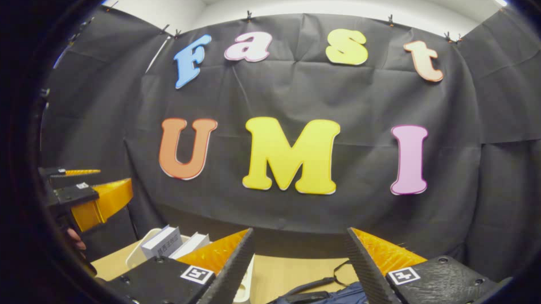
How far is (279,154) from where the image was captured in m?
0.703

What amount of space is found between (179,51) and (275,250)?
50.17 inches

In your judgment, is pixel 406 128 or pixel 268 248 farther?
pixel 268 248

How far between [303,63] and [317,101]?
0.216 metres

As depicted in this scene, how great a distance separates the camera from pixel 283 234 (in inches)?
26.51

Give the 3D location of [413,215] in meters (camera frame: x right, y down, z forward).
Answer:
(0.570, 0.288, 0.556)

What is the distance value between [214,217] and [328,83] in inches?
30.86

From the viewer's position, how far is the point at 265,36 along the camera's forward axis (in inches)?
30.47

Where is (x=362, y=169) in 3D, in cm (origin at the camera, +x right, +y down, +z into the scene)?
(33.4, 6.9, 62.3)

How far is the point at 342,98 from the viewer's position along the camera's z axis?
674 mm

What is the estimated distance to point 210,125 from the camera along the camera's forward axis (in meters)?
0.758

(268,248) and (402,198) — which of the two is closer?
(402,198)

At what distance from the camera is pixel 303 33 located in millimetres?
738

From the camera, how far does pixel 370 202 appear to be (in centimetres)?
60.2

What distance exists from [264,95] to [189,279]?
2.451 ft

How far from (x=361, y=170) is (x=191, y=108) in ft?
2.527

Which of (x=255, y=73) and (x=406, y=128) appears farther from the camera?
(x=255, y=73)

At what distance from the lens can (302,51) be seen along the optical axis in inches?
28.74

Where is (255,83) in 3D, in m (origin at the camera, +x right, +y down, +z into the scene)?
(-0.071, -0.328, 0.747)

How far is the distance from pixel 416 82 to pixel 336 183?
2.057 feet

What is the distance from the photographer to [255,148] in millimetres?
724
